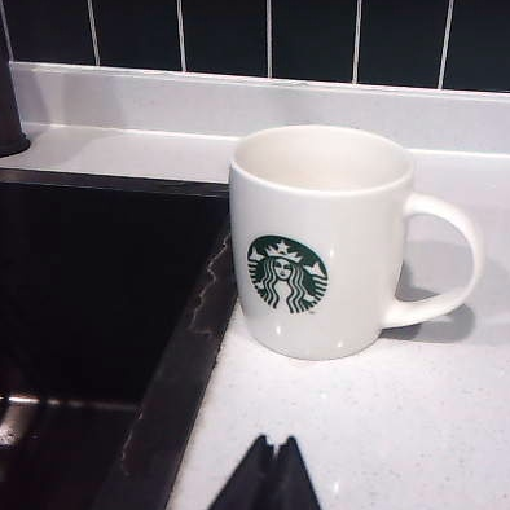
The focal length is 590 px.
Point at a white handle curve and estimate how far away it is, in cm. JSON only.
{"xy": [403, 313], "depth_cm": 28.8}
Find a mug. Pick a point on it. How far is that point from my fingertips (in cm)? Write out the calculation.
Where the fingertips would meet: pixel (282, 460), depth ≈ 9.6 cm
Mug: pixel (322, 197), depth ≈ 23.8 cm
Forward = object depth - fingertip depth = 23.8 - 9.6 = 14.2 cm
Right of the fingertips ≈ 0.3 cm
Down from the fingertips ≈ -5.1 cm
Straight-line distance = sqrt(forward^2 + right^2 + down^2) = sqrt(14.2^2 + 0.3^2 + (-5.1)^2) = 15.1 cm
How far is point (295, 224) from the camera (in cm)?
24.5
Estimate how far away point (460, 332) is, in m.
0.310
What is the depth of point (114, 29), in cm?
51.8
